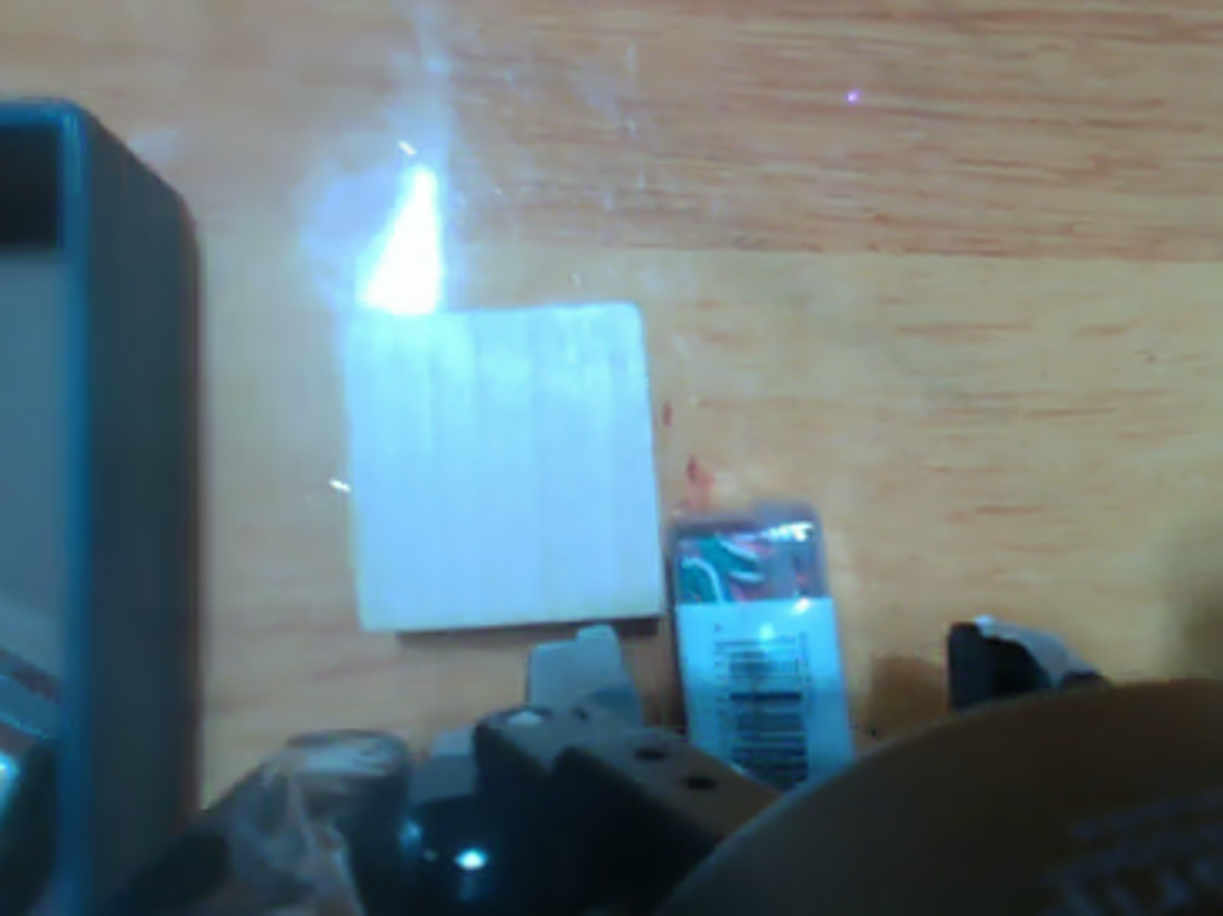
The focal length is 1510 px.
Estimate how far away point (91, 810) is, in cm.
21.8
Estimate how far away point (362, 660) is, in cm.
28.4
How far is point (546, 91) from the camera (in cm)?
29.4
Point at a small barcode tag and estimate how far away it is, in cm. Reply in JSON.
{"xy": [756, 663], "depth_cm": 23.5}
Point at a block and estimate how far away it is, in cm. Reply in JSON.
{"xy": [496, 396], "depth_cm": 23.9}
